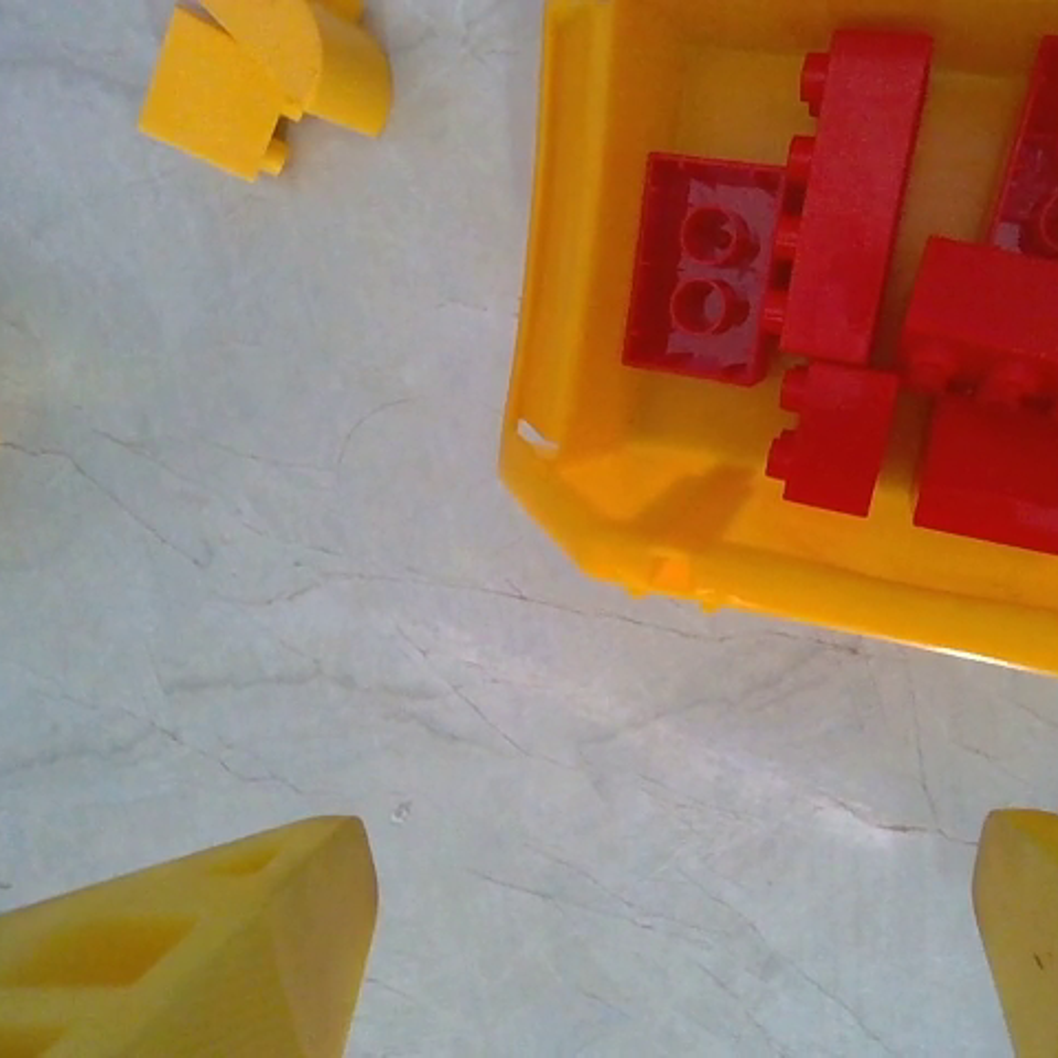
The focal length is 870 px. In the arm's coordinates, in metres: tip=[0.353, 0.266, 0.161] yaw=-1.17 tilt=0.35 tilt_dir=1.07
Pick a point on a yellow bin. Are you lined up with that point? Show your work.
Yellow bin: at (627, 519)
Where the gripper would land: (788, 561)
Offset right in the picture ≈ -0.026 m
Offset up in the picture ≈ 0.023 m
Picture right, in the arm's axes = (cos(yaw), sin(yaw)) = (cos(-1.17), sin(-1.17)) = (0.390, -0.921)
Picture up, in the arm's axes = (-sin(yaw), cos(yaw)) = (0.921, 0.390)
Move = offset right · picture right + offset up · picture up = -0.026 · (0.390, -0.921) + 0.023 · (0.921, 0.390) = (0.011, 0.033) m
Target = tip + move = (0.353, 0.266) + (0.011, 0.033) = (0.364, 0.299) m
Length of the move = √(0.011² + 0.033²) = 0.035 m
Lined up (within 0.02 m)? 0.035 ≥ 0.02, so no
